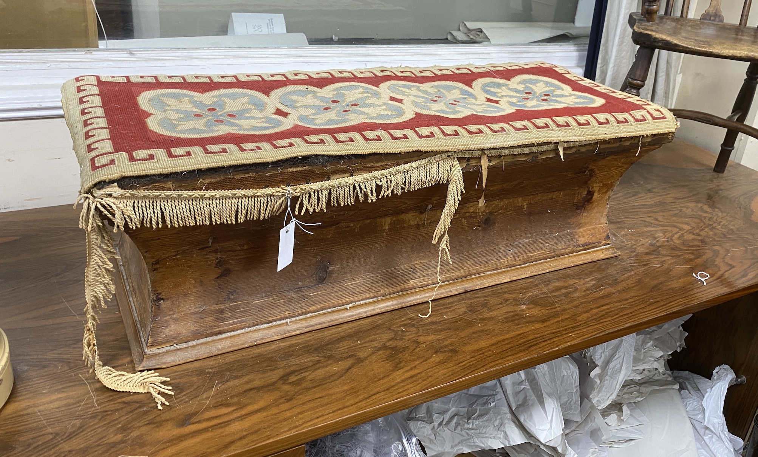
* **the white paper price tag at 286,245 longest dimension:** 71 millimetres
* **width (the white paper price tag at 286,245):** 21 millimetres
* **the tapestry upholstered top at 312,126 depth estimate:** 1196 millimetres
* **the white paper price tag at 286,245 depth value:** 1150 millimetres
